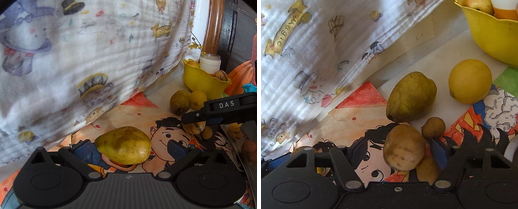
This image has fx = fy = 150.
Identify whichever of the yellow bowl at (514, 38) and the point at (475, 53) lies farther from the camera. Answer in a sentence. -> The point at (475, 53), it's more distant.
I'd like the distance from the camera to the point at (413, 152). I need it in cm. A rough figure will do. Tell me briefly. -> Maybe 14 cm.
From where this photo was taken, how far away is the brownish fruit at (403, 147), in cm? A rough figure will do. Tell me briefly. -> Approximately 14 cm.
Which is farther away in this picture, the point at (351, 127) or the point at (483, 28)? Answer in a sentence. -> The more distant is the point at (351, 127).
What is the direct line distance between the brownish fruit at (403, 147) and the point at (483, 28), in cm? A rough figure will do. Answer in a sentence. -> It comes to 19 cm.
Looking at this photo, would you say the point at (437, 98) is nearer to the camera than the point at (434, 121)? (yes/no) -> No.
